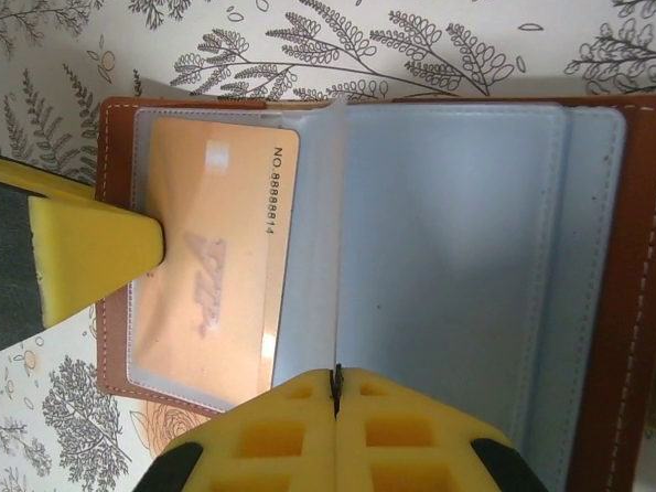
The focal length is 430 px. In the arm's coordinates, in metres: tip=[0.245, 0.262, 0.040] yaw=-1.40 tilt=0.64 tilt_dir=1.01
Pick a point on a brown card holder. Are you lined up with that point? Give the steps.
Brown card holder: pixel (641, 248)
Where the gripper would land, going straight down: (374, 360)
Gap right in the picture ≈ 0.057 m
Gap up in the picture ≈ 0.031 m
Picture right, in the arm's axes = (cos(yaw), sin(yaw)) = (cos(-1.40), sin(-1.40)) = (0.170, -0.985)
Picture up, in the arm's axes = (-sin(yaw), cos(yaw)) = (0.985, 0.170)
Move = gap right × picture right + gap up × picture up = 0.057 × (0.170, -0.985) + 0.031 × (0.985, 0.170) = (0.040, -0.051) m
New position = tip + move = (0.245, 0.262) + (0.040, -0.051) = (0.285, 0.211) m
Distance to move = √(0.040² + (-0.051)²) = 0.065 m
Lined up (within 0.02 m)? 0.065 ≥ 0.02, so no
